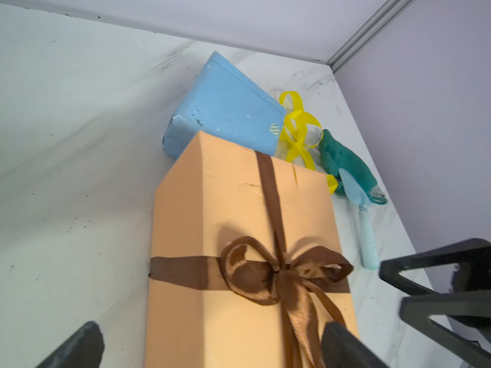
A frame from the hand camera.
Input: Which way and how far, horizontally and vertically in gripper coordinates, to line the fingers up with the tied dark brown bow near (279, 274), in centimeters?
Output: It's 5.0 cm to the right and 4.5 cm down.
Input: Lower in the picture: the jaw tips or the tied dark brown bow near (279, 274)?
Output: The jaw tips are lower in the picture.
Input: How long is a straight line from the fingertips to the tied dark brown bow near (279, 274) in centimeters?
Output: It measures 10.5 cm.
